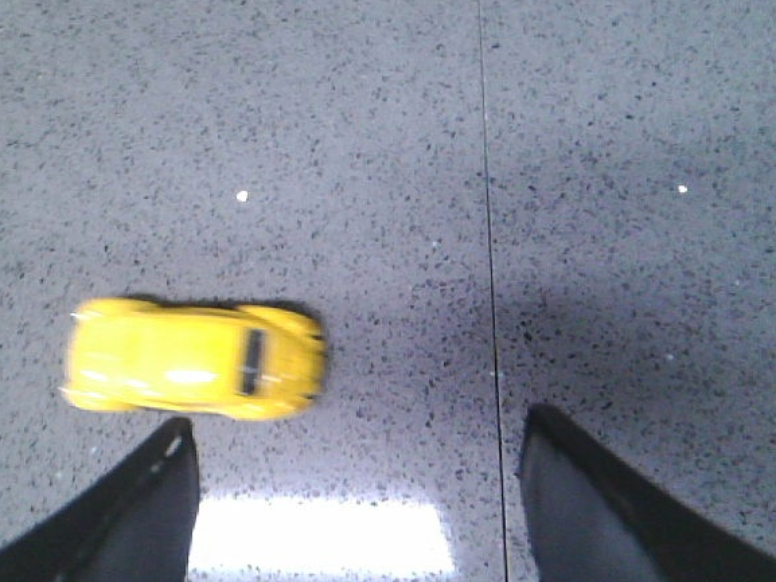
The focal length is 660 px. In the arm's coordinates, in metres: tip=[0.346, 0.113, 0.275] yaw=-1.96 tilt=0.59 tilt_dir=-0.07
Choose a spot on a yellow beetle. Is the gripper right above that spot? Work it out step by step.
Yellow beetle: at (248, 362)
Where the gripper would land: (452, 433)
Offset right in the picture ~ -0.076 m
Offset up in the picture ~ 0.029 m
Picture right, in the arm's axes = (cos(yaw), sin(yaw)) = (cos(-1.96), sin(-1.96)) = (-0.379, -0.925)
Picture up, in the arm's axes = (-sin(yaw), cos(yaw)) = (0.925, -0.379)
Move = offset right * picture right + offset up * picture up = -0.076 * (-0.379, -0.925) + 0.029 * (0.925, -0.379) = (0.056, 0.059) m
Target = tip + move = (0.346, 0.113) + (0.056, 0.059) = (0.402, 0.172) m
Distance to move = sqrt(0.056**2 + 0.059**2) = 0.081 m
Lined up (within 0.02 m)? 0.081 >= 0.02, so no
